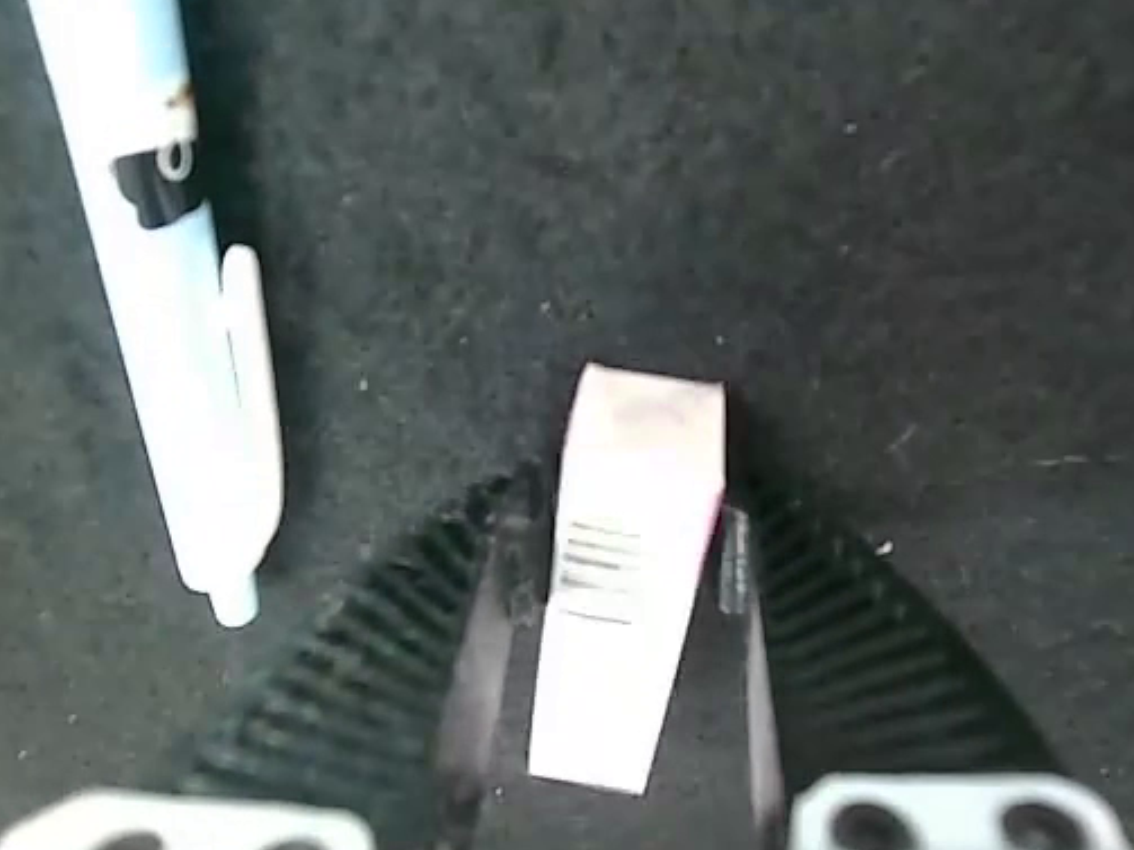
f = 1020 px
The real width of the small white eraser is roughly 1.7 cm.
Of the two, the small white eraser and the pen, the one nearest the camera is the pen.
